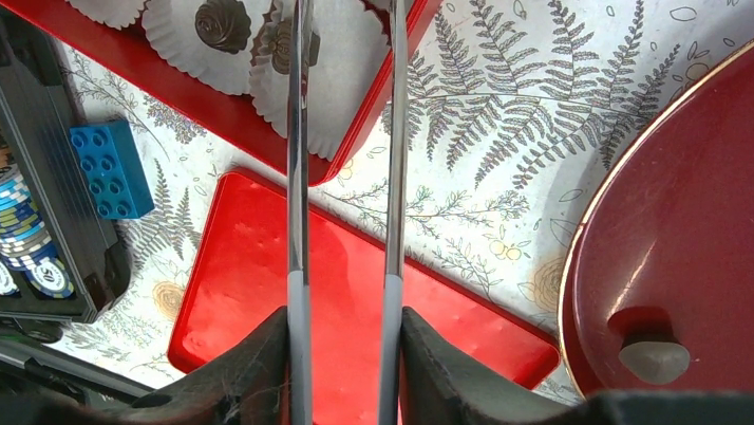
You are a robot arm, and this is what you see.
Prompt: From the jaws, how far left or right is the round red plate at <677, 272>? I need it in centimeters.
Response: Roughly 18.3 centimeters right for the round red plate at <677, 272>.

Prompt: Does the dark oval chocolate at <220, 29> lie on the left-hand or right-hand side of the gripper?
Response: The dark oval chocolate at <220, 29>? left.

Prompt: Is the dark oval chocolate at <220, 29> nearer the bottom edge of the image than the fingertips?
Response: Nope.

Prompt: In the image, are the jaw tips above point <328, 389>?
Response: Yep.

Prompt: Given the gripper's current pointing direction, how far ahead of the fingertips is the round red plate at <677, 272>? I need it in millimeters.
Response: Around 73 millimeters forward.

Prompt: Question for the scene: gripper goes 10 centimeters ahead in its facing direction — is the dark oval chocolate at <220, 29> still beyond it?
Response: yep

